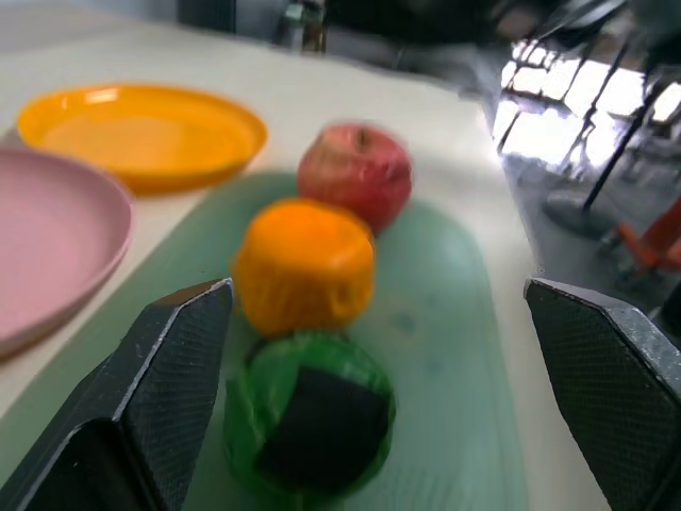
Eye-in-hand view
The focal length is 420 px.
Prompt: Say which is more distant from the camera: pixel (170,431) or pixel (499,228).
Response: pixel (499,228)

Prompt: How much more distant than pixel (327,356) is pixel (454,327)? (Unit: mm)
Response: 101

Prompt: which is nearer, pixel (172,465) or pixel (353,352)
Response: pixel (172,465)

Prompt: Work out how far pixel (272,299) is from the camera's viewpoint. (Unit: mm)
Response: 187

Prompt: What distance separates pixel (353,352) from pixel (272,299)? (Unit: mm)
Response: 53

